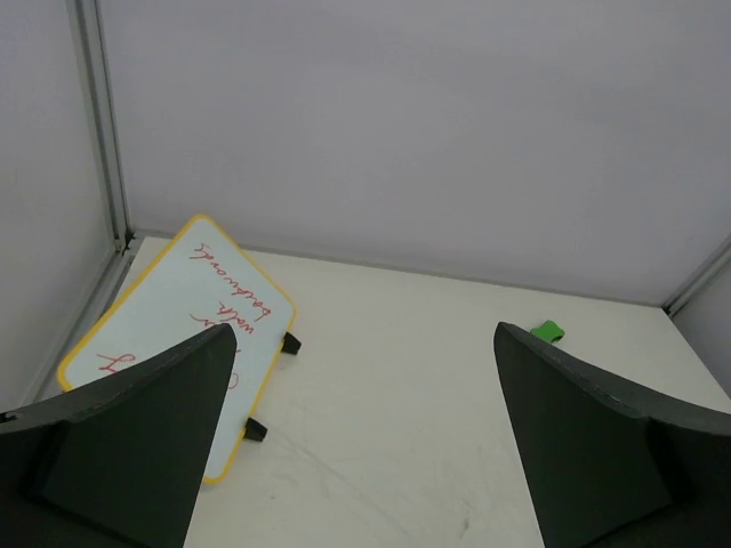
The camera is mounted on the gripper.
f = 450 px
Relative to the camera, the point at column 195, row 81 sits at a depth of 654 millimetres.
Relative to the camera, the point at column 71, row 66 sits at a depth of 588 millimetres.
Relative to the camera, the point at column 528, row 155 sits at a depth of 768 millimetres.
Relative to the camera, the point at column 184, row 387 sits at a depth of 111 millimetres.
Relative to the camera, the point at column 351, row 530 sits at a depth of 518 millimetres.
